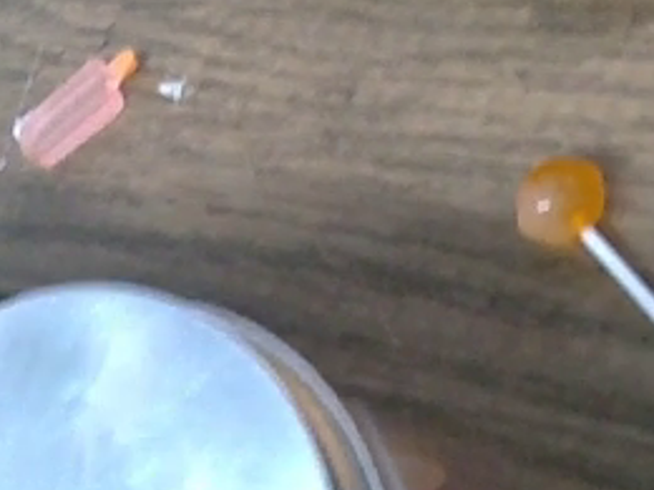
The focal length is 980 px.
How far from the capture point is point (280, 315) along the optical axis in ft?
0.64

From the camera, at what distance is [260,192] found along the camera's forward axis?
0.676ft

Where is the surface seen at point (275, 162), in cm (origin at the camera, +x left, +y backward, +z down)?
(1.1, -20.7, -1.7)

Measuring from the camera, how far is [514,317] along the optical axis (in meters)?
0.17

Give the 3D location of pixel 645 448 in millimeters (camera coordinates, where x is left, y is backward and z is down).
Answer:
(-51, -155, 33)

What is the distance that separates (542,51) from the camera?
188 millimetres

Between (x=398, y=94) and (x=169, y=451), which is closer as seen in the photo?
(x=169, y=451)

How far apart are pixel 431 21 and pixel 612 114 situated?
0.04 metres

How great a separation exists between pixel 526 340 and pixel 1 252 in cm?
13.1

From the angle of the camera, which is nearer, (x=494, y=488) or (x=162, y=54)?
(x=494, y=488)

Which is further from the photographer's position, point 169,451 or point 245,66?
point 245,66

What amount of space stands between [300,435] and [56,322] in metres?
0.04

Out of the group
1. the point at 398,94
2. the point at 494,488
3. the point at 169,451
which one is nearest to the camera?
the point at 169,451

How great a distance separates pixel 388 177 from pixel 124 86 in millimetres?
75

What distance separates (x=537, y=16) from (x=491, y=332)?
61 mm

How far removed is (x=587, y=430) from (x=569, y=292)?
2.4 cm

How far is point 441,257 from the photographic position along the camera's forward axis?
0.599 feet

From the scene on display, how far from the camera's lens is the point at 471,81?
7.58 inches

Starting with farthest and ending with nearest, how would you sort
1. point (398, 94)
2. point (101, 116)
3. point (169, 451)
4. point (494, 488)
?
point (101, 116) > point (398, 94) > point (494, 488) > point (169, 451)

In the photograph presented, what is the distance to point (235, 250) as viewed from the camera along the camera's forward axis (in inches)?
8.04

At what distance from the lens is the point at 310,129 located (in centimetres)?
20.6

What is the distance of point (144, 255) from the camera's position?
8.44 inches

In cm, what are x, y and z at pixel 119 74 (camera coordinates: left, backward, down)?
(4.8, -23.0, -3.9)
